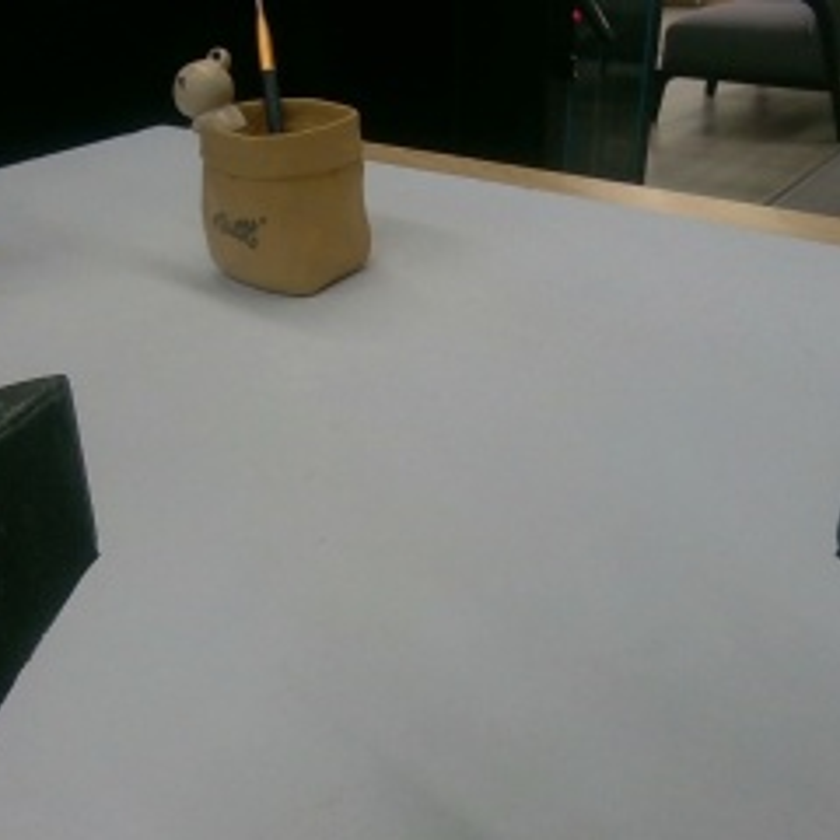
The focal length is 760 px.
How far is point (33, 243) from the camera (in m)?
0.459
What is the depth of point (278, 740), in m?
0.173
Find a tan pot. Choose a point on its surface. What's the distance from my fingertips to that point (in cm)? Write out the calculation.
Where the fingertips would meet: at (472, 464), depth ~ 11.2 cm
Tan pot: at (285, 194), depth ~ 34.3 cm
Ahead = object depth - fingertip depth = 34.3 - 11.2 = 23.1 cm
Right of the fingertips ~ -6.6 cm
Down from the fingertips ~ -10.8 cm
Distance = sqrt(ahead**2 + right**2 + down**2) = sqrt(23.1**2 + (-6.6)**2 + (-10.8)**2) = 26.3 cm
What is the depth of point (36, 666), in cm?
19.5
